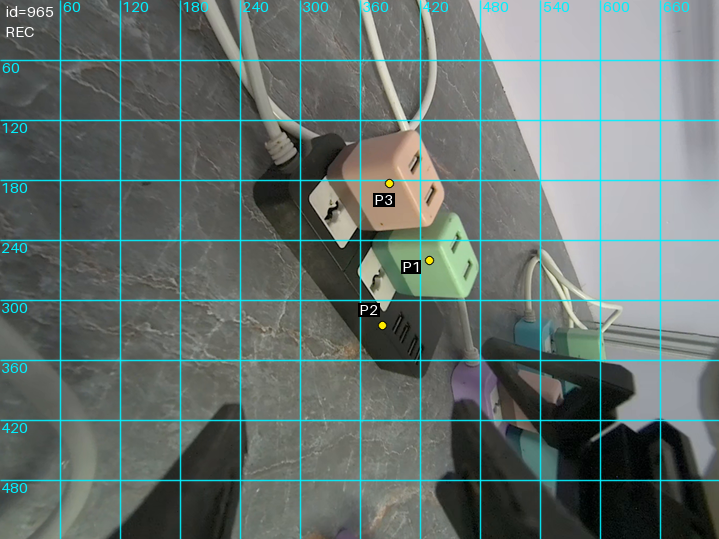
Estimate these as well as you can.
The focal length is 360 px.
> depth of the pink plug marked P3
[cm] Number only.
16.3
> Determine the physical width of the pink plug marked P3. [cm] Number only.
4.9
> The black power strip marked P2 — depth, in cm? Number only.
21.3
